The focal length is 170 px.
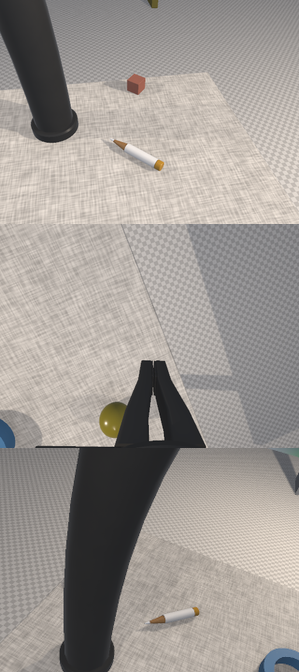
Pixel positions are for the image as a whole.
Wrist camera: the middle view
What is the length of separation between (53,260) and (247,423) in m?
1.71

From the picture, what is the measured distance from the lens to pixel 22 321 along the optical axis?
0.883 feet

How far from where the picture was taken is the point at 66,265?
26.6 cm

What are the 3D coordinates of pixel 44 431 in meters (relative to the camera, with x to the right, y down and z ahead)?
(-0.192, 0.175, 0.306)

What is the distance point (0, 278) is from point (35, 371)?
0.506ft

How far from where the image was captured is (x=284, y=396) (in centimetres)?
142.7

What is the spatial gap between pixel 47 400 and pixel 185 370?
1.06m

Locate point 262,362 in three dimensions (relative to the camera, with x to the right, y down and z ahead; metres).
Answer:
(0.852, 0.204, 1.337)

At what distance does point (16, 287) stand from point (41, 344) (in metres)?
0.10

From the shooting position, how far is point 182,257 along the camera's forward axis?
1.11 metres

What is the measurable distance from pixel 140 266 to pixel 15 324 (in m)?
0.92

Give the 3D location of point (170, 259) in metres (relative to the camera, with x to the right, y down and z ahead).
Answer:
(0.132, -0.478, 1.101)

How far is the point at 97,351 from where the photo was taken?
11.65 inches

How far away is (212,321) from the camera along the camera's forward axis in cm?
121.9

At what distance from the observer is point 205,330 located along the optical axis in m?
1.22

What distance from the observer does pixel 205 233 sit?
1.11 metres

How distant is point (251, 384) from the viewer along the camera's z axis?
4.451ft

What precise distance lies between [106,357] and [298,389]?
176.0cm
